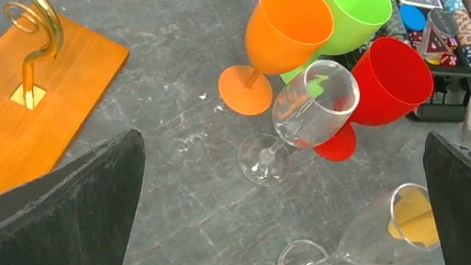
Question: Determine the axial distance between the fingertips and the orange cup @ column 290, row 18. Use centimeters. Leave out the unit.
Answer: 31.3

